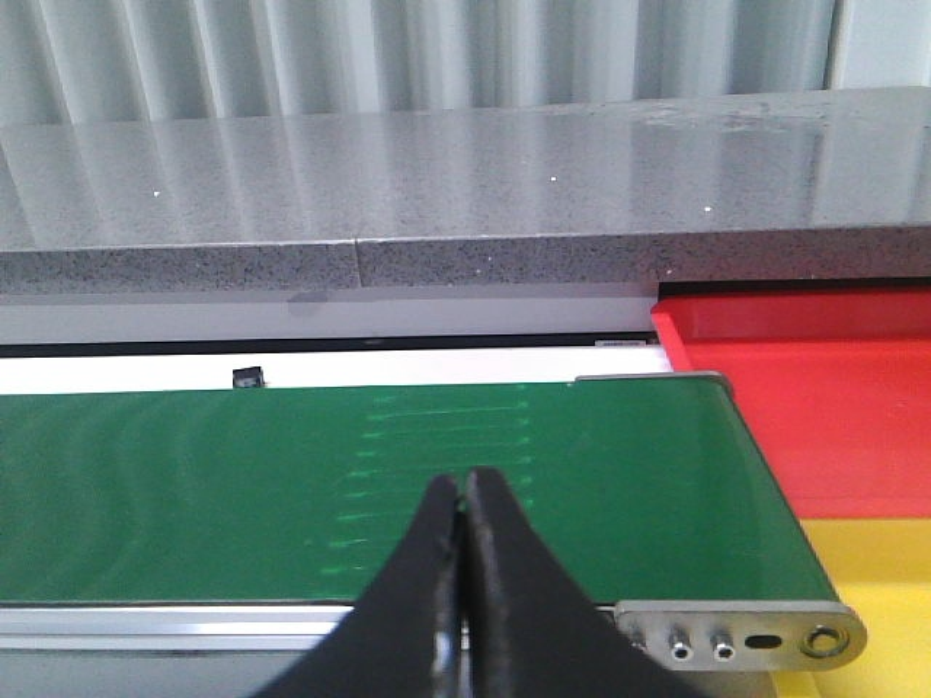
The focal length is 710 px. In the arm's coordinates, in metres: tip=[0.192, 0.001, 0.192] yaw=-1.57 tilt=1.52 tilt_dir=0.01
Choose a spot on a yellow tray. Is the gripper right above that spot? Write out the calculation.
Yellow tray: pixel (877, 559)
Spot straight below the gripper: below the picture
Gap right in the picture ≈ 0.166 m
Gap up in the picture ≈ 0.166 m
Picture right, in the arm's axes = (cos(yaw), sin(yaw)) = (cos(-1.57), sin(-1.57)) = (0.001, -1.000)
Picture up, in the arm's axes = (-sin(yaw), cos(yaw)) = (1.000, 0.001)
Move = gap right × picture right + gap up × picture up = 0.166 × (0.001, -1.000) + 0.166 × (1.000, 0.001) = (0.166, -0.166) m
New position = tip + move = (0.192, 0.001) + (0.166, -0.166) = (0.358, -0.165) m
Length of the move = √(0.166² + (-0.166)²) = 0.235 m
Lined up (within 0.02 m)? 0.235 ≥ 0.02, so no
